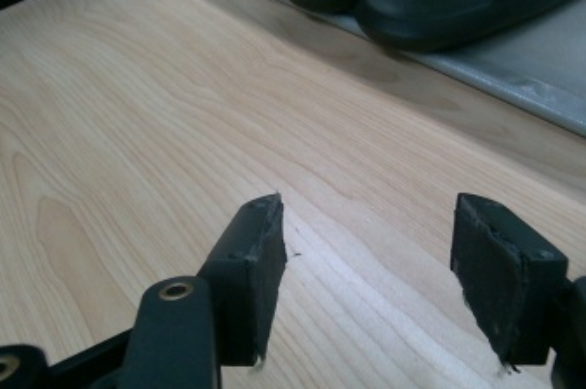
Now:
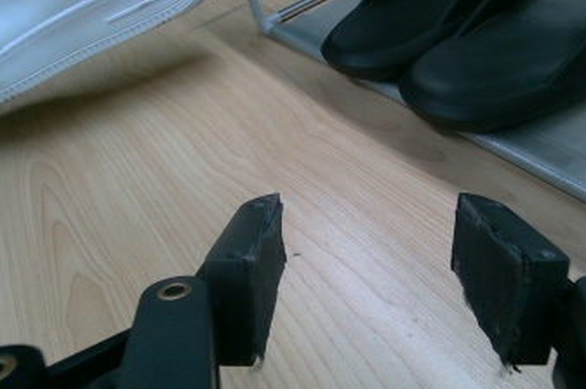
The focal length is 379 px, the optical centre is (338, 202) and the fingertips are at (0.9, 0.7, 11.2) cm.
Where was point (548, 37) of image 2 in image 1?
out of view
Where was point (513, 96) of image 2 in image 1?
[458, 15]
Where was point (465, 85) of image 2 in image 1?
[414, 9]
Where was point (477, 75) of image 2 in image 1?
out of view
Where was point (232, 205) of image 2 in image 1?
[197, 128]
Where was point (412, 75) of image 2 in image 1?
[367, 1]
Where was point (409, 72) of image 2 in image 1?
out of view
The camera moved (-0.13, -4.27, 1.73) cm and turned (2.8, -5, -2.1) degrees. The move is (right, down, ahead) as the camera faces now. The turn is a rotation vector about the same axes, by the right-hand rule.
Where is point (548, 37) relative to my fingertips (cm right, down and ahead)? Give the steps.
Same point in image 1: out of view, so can't triangulate
Estimated depth: about 24.8 cm
Right of the camera: about 13.9 cm
Down from the camera: about -11.0 cm
Offset = (right, down, depth) - fingertips = (13.9, -11.0, 24.8) - (0.9, 0.7, 11.2) = (13.0, -11.7, 13.6) cm
Between the fingers? no
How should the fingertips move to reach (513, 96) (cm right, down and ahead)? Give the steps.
Same point in image 1: (458, 15)
Lens distortion: small
Corrected for the turn = (458, 15) rotated by (-2.8, 5, 2.1) degrees = (499, 37)
Disparity in y = 37 - 96 = -59 px
Pixels from centre = 37 - 202 = -165 px
Depth = (focal length * move down - pixels from centre * move ahead) / disparity = (379 * (-4.27) - (-165) * 1.73) / (-59) = (-1618.33 - (-285.45)) / (-59) = -1332.88 / (-59) = 22.6 cm
Right of the camera = (x - centre x) * depth / focal length = (513 - 338) * 22.6 / 379 = 10.4 cm
Down from the camera = (y - centre y) * depth / focal length = (96 - 202) * 22.6 / 379 = -6.3 cm
Offset = (right, down, depth) - fingertips = (10.4, -6.3, 22.6) - (0.9, 0.7, 11.2) = (9.5, -7.0, 11.4) cm
Between the fingers? no
